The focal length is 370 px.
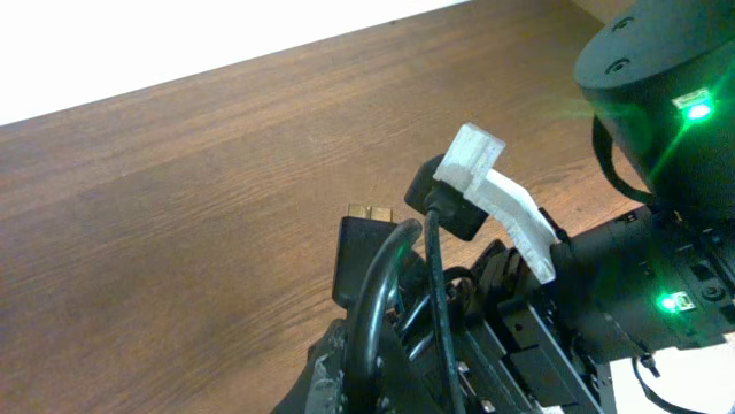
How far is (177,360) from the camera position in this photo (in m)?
0.35

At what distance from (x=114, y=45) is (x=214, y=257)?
1.022ft

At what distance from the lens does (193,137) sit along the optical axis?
1.640 feet

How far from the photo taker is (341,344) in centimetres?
7.8

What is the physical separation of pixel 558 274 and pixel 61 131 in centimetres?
59.0

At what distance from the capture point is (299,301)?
0.40 metres

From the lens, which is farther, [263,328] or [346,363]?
[263,328]

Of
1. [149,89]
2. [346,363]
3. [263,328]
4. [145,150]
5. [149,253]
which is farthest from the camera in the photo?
[149,89]

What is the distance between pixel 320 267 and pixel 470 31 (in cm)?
55.8

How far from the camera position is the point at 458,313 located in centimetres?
16.5

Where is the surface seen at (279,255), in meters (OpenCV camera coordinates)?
(-0.101, 0.054, 0.425)

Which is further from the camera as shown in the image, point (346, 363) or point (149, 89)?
point (149, 89)

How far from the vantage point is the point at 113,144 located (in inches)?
18.85

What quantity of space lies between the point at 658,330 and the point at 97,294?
458 millimetres

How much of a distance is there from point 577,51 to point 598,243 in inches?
28.36

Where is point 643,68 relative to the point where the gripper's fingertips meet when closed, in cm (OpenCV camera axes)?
(7.5, -7.1, 0.4)

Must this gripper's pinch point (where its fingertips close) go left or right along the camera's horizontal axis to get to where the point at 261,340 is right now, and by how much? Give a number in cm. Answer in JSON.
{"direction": "left", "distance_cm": 10.7}

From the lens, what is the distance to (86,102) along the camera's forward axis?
0.51m

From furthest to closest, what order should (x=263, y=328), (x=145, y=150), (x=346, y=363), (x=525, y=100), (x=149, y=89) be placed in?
(x=525, y=100) > (x=149, y=89) > (x=145, y=150) > (x=263, y=328) > (x=346, y=363)

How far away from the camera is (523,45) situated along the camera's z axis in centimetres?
70.9

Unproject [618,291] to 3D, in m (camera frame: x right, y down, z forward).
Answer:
(0.098, 0.033, 0.145)

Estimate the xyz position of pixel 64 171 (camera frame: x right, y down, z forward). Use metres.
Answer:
(-0.369, -0.044, 0.449)

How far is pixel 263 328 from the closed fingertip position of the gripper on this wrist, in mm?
317

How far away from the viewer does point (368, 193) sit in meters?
0.48

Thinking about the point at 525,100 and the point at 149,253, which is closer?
the point at 149,253

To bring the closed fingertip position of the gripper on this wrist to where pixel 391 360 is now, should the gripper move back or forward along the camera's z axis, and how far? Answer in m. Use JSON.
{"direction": "back", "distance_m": 0.024}

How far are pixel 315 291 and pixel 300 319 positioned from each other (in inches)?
1.32
